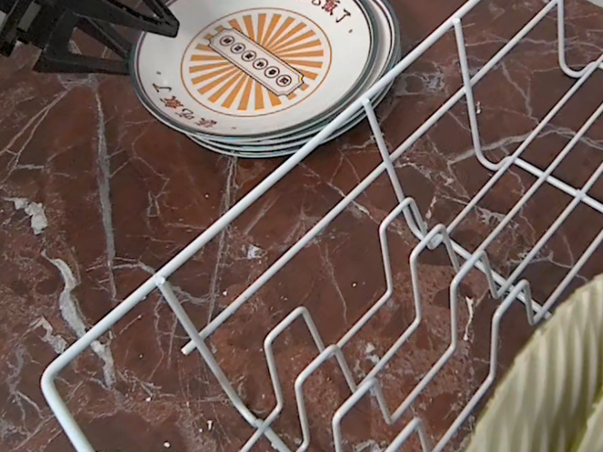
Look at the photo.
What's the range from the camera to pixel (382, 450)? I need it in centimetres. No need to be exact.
~36 cm
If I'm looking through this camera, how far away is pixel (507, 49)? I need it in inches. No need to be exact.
~19 in
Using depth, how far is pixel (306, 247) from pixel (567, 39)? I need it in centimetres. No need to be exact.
~28 cm
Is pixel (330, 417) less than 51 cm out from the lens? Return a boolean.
True
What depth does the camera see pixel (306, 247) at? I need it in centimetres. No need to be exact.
~44 cm
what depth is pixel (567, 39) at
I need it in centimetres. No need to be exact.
~49 cm
